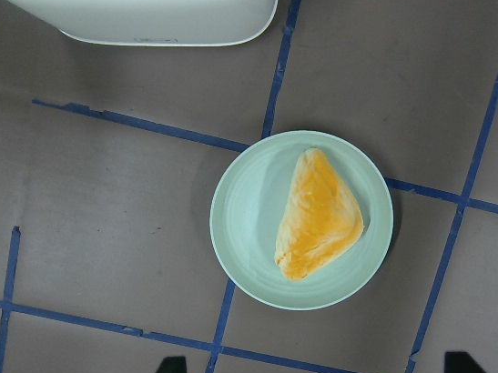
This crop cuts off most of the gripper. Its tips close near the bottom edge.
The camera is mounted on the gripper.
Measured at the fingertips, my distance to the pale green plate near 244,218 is thirty-two centimetres.
